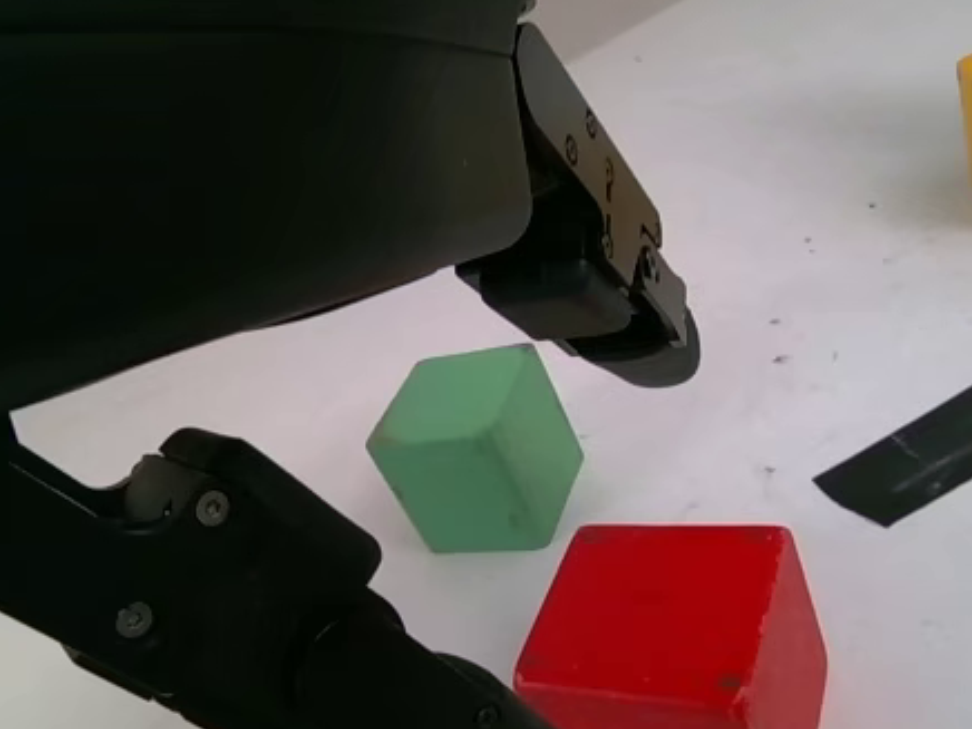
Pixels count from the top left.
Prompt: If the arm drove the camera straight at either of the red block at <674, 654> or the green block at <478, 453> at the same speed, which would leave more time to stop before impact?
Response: The green block

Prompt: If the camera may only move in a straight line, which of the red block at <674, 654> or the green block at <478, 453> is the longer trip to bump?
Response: The green block

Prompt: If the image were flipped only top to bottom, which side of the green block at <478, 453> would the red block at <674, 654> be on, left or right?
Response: Right

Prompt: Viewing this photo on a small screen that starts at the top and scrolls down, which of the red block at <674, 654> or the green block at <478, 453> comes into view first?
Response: The green block

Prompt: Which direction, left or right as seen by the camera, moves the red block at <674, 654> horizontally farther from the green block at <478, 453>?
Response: Right

